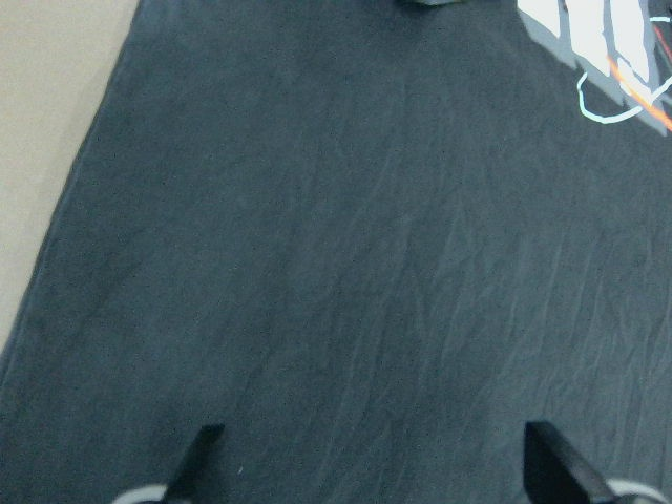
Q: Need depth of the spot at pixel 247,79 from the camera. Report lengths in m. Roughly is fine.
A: 0.25 m
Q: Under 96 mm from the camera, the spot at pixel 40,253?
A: nope
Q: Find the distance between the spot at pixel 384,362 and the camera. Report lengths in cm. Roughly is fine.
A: 24 cm
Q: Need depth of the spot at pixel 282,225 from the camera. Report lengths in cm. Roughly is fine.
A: 23 cm
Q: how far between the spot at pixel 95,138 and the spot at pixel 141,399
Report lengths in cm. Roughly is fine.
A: 11 cm
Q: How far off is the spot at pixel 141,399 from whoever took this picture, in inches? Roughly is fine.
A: 7 in
